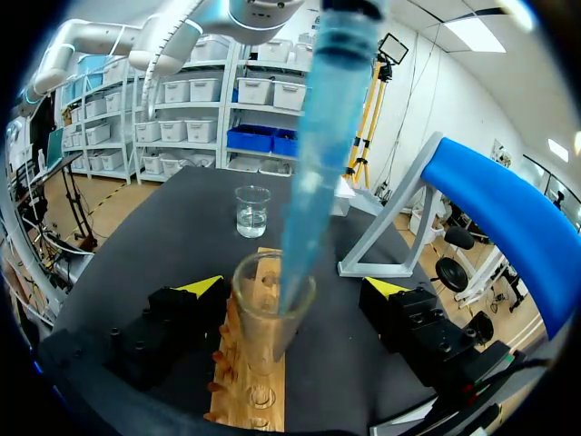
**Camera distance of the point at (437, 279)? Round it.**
1.0 meters

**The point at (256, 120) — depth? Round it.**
2.0 meters

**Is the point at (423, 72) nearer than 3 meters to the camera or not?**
yes

